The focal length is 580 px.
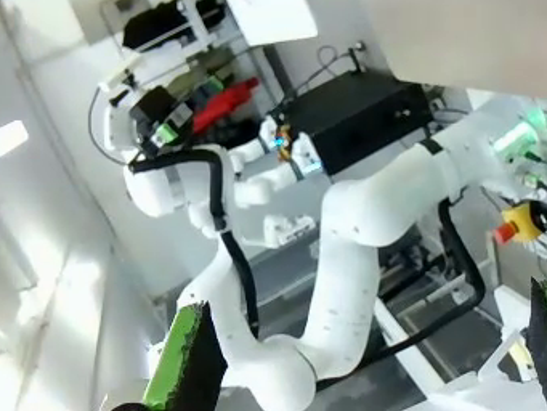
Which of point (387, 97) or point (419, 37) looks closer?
point (419, 37)

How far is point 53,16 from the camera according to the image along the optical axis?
4.99 meters

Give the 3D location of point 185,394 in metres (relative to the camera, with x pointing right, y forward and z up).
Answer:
(-0.020, 0.121, -0.041)

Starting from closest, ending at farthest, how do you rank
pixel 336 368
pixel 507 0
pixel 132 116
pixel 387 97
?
pixel 507 0
pixel 132 116
pixel 336 368
pixel 387 97

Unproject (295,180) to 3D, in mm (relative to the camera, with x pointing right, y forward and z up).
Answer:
(111, 2934, 124)

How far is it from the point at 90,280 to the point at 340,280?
3.77 m

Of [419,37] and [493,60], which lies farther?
[419,37]

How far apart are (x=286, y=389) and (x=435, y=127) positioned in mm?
2235

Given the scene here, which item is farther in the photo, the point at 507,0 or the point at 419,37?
the point at 419,37

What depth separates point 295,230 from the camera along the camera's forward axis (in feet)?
9.71

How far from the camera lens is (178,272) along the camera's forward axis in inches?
237.57

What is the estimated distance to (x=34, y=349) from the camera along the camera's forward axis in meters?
2.97

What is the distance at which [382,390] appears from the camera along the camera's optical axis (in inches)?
158.22

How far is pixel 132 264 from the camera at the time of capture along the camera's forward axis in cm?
586.4

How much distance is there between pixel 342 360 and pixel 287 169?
1.95m

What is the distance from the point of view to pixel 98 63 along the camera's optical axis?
5.21m

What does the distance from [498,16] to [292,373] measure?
0.65 meters

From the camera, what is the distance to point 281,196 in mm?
2988

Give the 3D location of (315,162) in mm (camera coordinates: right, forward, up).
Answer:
(198, 2794, 203)

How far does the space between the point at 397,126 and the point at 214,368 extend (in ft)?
9.11

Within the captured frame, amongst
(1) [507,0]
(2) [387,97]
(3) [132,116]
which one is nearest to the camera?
(1) [507,0]

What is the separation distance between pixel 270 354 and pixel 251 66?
5.35 metres

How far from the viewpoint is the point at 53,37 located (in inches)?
198.79
